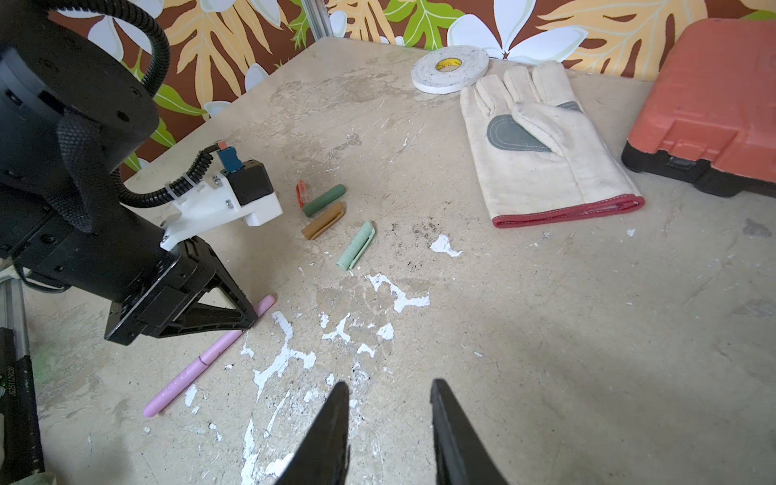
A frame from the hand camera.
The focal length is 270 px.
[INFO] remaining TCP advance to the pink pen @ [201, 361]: 12 cm
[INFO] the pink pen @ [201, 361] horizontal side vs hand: left
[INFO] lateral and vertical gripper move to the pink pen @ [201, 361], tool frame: 18 cm to the left, then 12 cm down
